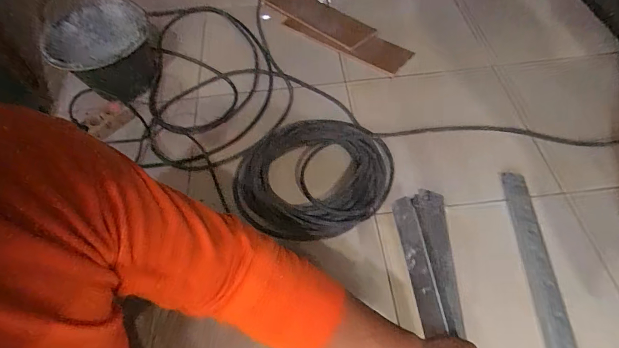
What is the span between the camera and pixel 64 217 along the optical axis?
21.8 centimetres

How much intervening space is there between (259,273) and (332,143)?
1.566ft

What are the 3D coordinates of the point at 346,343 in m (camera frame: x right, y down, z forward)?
(0.039, 0.180, 0.380)

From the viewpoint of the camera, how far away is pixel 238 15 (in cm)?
114.7

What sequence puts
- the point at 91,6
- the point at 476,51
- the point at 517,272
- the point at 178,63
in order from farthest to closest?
1. the point at 476,51
2. the point at 178,63
3. the point at 91,6
4. the point at 517,272

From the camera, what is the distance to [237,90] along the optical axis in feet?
3.058

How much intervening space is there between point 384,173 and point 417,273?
0.961 ft

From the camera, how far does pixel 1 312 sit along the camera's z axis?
0.643ft

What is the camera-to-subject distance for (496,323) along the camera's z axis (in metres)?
0.610

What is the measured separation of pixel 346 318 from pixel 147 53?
873 mm

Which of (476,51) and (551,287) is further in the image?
(476,51)

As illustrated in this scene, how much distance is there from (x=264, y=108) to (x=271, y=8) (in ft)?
1.175

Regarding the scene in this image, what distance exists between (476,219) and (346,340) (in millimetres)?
450

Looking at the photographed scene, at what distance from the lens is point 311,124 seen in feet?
2.757

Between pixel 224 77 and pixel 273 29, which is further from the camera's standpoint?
pixel 273 29

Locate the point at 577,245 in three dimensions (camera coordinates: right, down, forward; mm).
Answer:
(504, 135, 672)

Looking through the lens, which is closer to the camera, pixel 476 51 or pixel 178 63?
pixel 178 63

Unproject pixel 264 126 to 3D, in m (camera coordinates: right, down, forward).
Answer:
(-0.111, -0.116, 0.877)

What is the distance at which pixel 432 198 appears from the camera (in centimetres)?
71.6

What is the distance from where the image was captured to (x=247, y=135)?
860 millimetres

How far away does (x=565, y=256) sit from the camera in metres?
0.655

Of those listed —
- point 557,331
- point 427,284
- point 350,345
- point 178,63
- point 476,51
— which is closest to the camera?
point 350,345

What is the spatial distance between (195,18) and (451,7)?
81.7cm
